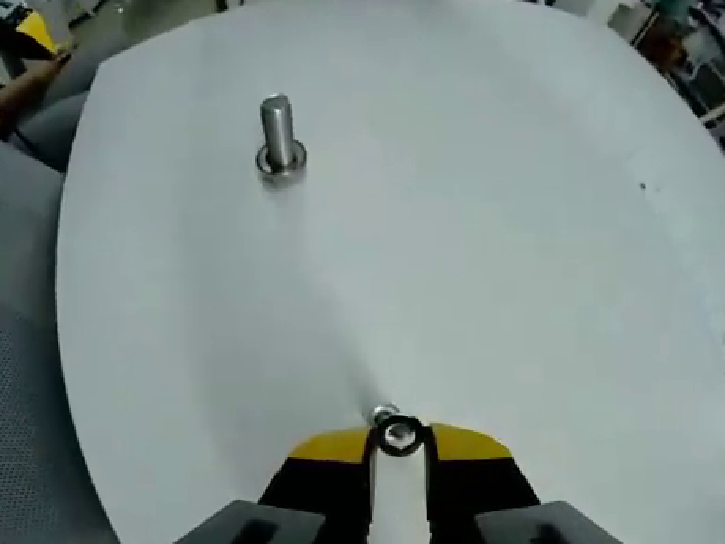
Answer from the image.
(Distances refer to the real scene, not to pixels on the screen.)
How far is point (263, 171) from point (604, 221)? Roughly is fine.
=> About 295 millimeters.
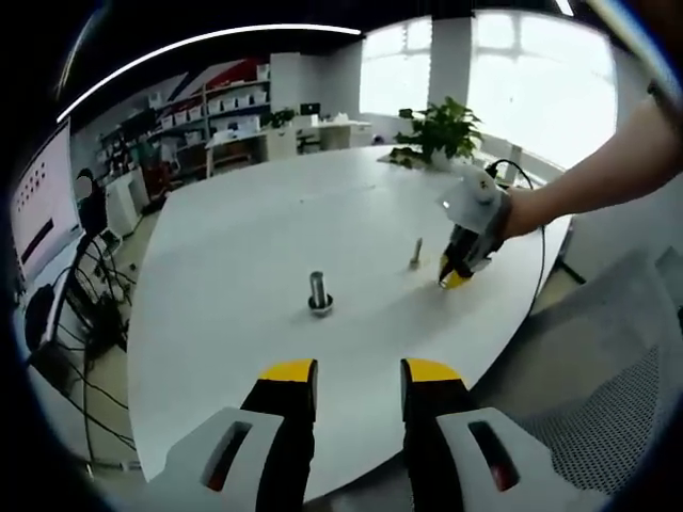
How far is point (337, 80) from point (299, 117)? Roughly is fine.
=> About 2256 millimeters.
